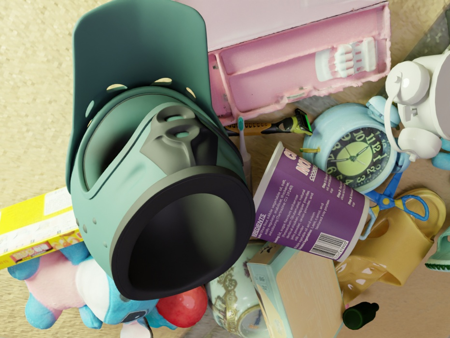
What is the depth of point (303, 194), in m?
0.47
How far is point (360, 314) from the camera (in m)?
0.68
